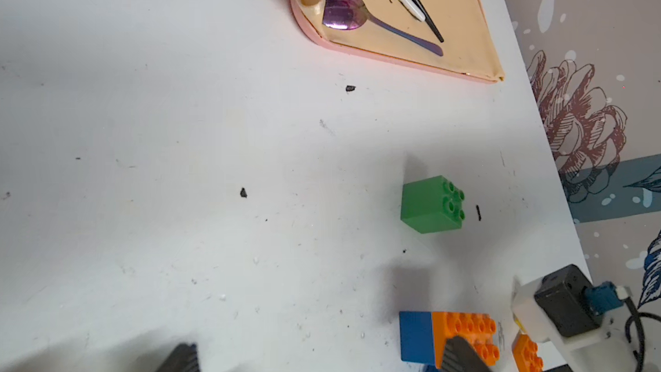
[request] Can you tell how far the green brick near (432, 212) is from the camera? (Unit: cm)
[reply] Approx. 31.0 centimetres
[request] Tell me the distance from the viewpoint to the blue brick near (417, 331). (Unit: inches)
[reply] Approx. 11.1 inches
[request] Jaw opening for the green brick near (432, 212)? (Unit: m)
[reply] Approx. 0.048 metres
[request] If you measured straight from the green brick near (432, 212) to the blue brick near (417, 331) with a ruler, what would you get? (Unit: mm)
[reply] Approx. 82 millimetres
